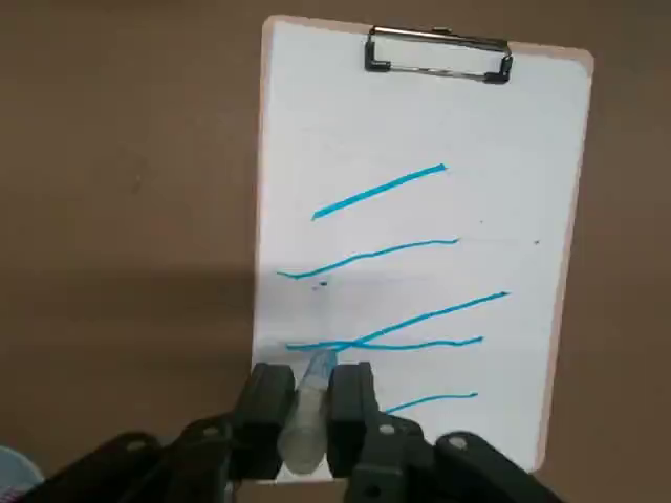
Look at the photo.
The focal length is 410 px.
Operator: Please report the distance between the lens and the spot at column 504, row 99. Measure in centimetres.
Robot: ~26.8 cm
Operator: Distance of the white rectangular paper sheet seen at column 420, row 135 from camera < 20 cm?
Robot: no
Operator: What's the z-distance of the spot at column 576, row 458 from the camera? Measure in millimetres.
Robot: ~318 mm
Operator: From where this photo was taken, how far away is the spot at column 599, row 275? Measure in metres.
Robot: ~0.299 m
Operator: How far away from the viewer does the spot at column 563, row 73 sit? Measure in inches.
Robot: ~10.7 in
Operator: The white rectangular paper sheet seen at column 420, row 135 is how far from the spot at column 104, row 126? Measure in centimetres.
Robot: ~19.4 cm
